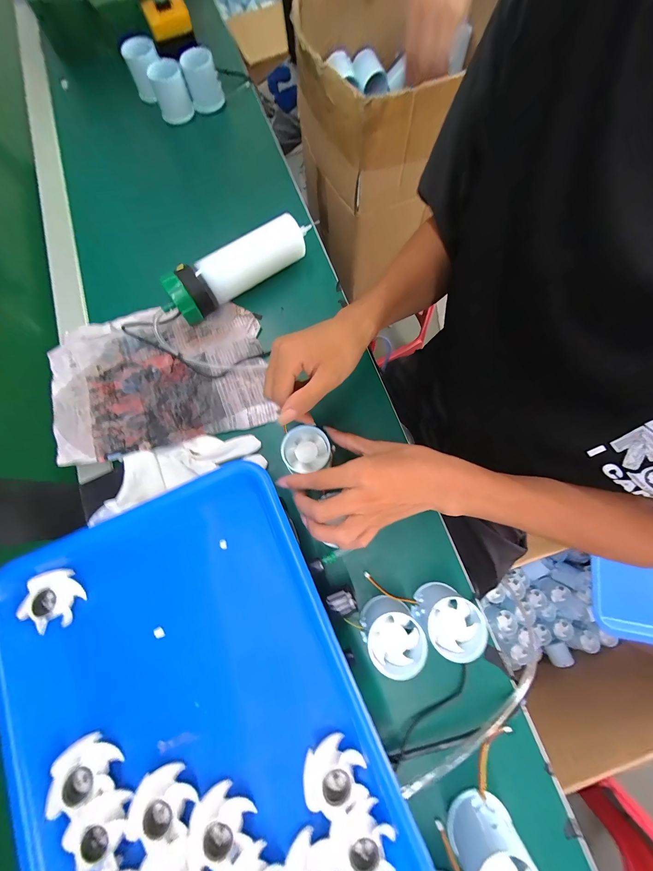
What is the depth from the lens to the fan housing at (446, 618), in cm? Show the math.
Edge pixels: (427, 583), (476, 660)
True size across the view ≈ 9.1 cm
Size in pixels = √((476 − 427)² + (660 − 583)²) = 91 px
Focal length ≈ 290 px
Distance from the camera = focal length × true size / size in pixels = 290 × 9.1 / 91 = 29.0 cm
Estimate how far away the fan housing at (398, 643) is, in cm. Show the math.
Edge pixels: (394, 599), (394, 681)
True size across the view ≈ 8.1 cm
Size in pixels = 681 − 599 = 82 px
Distance from the camera = focal length × true size / size in pixels = 290 × 8.1 / 82 = 28.6 cm
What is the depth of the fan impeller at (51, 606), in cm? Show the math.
Edge pixels: (73, 570), (35, 628)
True size across the view ≈ 6.0 cm
Size in pixels = √((73 − 35)² + (628 − 570)²) = 69 px
Distance from the camera = focal length × true size / size in pixels = 290 × 6.0 / 69 = 25.2 cm
